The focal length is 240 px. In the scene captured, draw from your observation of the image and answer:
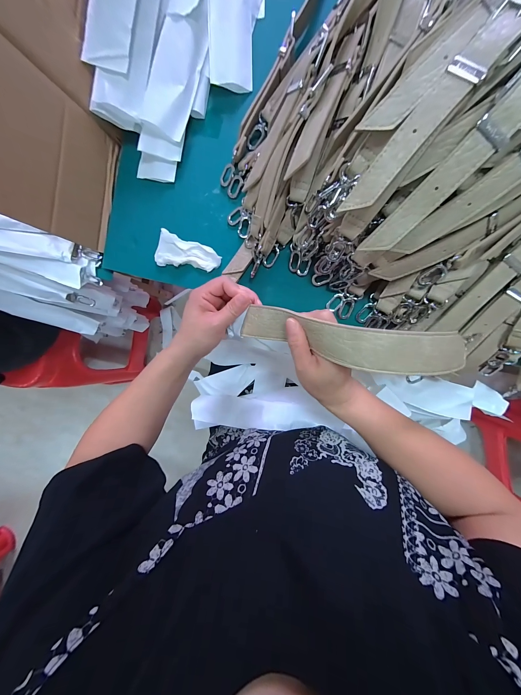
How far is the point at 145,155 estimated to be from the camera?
13.54 inches

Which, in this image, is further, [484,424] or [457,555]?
[484,424]

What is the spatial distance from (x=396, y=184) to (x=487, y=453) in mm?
1204

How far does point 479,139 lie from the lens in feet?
0.60

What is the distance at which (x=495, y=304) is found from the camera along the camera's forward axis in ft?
0.96

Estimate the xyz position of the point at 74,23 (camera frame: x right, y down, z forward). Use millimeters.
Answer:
(-219, -382, 286)

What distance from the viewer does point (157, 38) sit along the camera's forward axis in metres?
0.31

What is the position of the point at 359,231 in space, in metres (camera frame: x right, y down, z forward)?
(0.100, -0.118, 0.246)

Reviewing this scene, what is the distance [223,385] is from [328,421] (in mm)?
209

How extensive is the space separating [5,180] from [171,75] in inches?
9.71

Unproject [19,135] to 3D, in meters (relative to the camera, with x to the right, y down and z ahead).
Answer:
(-0.258, -0.228, 0.260)

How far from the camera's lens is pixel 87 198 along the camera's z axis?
1.111 feet

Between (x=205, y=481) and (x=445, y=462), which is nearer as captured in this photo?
(x=205, y=481)

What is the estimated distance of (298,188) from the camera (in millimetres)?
295

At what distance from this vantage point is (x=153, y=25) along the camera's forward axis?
11.99 inches

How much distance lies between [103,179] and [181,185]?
11.3 cm

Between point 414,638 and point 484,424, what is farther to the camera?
point 484,424

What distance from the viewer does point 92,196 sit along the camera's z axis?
0.34m

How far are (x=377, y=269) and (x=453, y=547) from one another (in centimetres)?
26.0

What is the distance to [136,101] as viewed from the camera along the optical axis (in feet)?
1.04

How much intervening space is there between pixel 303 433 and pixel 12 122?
462mm

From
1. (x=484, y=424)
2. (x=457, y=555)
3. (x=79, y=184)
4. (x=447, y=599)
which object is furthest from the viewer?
(x=484, y=424)

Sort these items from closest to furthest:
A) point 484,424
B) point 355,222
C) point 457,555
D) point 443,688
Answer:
1. point 443,688
2. point 457,555
3. point 355,222
4. point 484,424
